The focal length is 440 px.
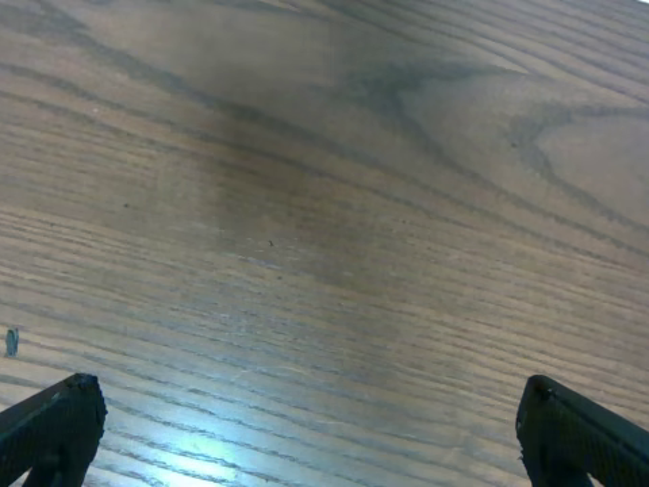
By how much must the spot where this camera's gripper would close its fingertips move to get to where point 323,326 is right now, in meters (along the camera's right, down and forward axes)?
(0.005, 0.013, 0.153)

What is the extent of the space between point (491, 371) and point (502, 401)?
0.68 inches

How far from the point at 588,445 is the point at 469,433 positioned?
7.76 inches

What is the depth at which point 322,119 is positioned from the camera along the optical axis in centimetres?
25.9

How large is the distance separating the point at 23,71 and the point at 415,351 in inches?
10.87

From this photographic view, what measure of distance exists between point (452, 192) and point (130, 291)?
0.634 ft

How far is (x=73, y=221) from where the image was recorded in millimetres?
238

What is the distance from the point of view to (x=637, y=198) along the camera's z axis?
277 millimetres

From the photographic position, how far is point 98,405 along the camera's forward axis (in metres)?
0.095

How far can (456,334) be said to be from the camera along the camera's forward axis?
0.256 meters

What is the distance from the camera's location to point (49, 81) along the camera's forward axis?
24.3 centimetres

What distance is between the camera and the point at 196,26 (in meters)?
0.255

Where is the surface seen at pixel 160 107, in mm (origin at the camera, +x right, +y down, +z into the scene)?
(-95, -78, 249)

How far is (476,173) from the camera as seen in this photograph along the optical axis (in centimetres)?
26.7

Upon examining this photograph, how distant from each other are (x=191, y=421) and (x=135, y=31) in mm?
225

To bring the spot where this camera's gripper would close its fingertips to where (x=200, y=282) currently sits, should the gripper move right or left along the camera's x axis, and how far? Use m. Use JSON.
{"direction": "left", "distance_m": 0.064}

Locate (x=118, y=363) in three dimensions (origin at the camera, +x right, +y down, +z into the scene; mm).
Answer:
(-113, 65, 233)

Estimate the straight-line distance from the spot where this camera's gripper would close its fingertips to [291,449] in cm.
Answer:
16.0

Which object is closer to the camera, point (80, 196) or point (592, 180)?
point (80, 196)

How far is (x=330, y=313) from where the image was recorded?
0.249m

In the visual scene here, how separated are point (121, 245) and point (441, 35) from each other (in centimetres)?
22.8

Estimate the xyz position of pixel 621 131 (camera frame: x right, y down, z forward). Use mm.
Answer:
(184, -69, 280)

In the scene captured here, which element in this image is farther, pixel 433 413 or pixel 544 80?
pixel 544 80

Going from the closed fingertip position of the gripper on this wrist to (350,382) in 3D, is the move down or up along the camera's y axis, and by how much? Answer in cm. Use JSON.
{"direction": "down", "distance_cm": 4.4}
